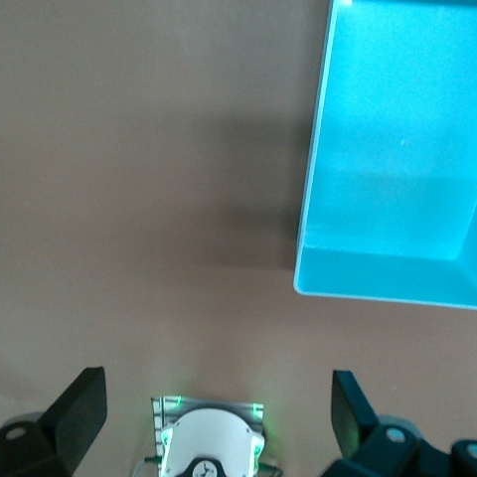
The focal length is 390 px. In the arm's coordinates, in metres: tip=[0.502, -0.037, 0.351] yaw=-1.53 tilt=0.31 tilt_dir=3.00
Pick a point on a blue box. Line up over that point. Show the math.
Blue box: pixel (436, 154)
Where the gripper would land: (251, 174)
Gap right in the picture ≈ 0.221 m
Gap up in the picture ≈ 0.027 m
Picture right, in the arm's axes = (cos(yaw), sin(yaw)) = (cos(-1.53), sin(-1.53)) = (0.041, -0.999)
Picture up, in the arm's axes = (-sin(yaw), cos(yaw)) = (0.999, 0.041)
Move = gap right · picture right + gap up · picture up = 0.221 · (0.041, -0.999) + 0.027 · (0.999, 0.041) = (0.036, -0.220) m
New position = tip + move = (0.502, -0.037) + (0.036, -0.220) = (0.538, -0.257) m
Length of the move = √(0.036² + (-0.220)²) = 0.223 m
Lined up before moving (within 0.02 m)? 0.223 ≥ 0.02, so no
